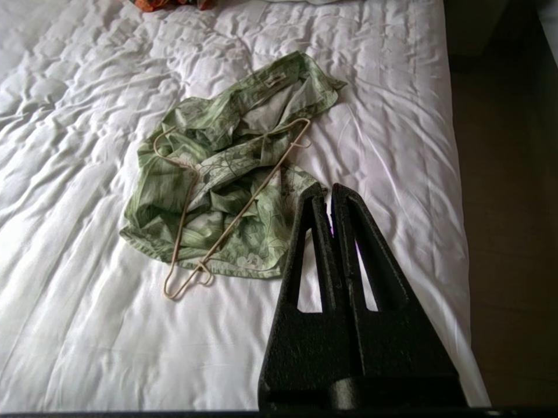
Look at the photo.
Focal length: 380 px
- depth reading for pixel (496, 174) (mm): 1458
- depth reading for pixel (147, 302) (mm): 556
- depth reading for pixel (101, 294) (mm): 563
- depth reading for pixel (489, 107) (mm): 1675
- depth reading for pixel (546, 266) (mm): 1229
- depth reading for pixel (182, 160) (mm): 672
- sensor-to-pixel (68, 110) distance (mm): 779
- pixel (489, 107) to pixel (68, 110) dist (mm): 1687
